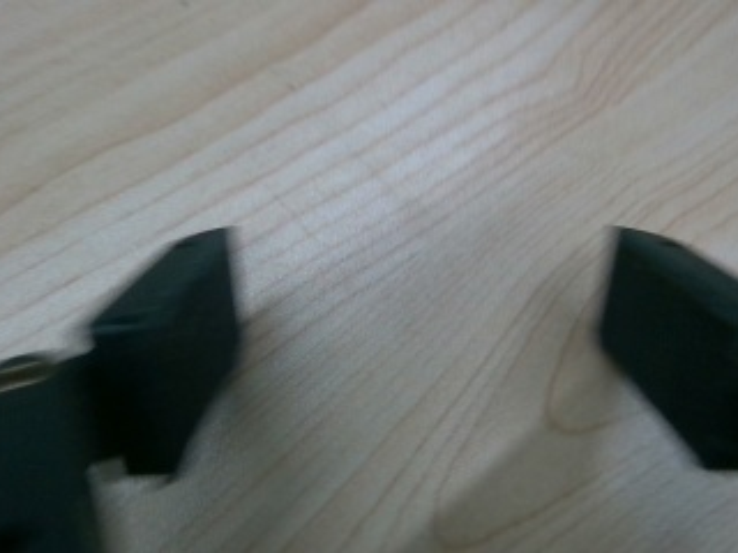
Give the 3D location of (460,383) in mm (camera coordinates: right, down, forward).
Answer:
(18, 21, 98)

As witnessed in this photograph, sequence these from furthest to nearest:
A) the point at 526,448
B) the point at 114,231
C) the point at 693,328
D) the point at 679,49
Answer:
the point at 679,49
the point at 114,231
the point at 526,448
the point at 693,328

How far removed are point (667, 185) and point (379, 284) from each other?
73 mm

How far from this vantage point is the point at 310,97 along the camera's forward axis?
130 millimetres

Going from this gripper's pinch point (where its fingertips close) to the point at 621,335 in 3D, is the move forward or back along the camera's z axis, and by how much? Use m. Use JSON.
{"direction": "back", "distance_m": 0.032}

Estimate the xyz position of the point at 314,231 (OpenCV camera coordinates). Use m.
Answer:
(-0.012, -0.010, 0.113)

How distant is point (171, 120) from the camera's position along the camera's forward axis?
12.7 centimetres

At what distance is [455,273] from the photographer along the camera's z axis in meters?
0.108

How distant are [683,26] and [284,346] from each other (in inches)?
5.63

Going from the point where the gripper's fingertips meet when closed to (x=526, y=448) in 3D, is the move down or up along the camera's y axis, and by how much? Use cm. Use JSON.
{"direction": "down", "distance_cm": 2.5}

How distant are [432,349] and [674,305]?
46mm

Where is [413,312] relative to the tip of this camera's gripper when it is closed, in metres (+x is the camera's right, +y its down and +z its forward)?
(-0.004, 0.000, -0.009)

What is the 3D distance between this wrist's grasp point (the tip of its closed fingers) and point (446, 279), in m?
0.009

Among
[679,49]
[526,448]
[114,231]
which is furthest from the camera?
[679,49]

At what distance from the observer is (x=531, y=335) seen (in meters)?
0.101

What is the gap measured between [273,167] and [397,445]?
0.070 metres

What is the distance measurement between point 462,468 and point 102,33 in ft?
0.485

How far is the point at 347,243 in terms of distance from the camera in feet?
0.366

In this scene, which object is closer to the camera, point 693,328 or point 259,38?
point 693,328

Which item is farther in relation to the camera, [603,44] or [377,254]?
[603,44]

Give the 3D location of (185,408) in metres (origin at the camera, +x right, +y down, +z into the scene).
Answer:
(-0.025, 0.018, 0.069)

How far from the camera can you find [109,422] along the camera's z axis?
0.063 metres

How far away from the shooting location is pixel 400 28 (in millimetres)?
140

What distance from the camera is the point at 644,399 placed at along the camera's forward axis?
76 millimetres

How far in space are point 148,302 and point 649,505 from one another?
90mm

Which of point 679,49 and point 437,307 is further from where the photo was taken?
point 679,49

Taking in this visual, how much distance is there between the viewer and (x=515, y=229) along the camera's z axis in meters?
0.112
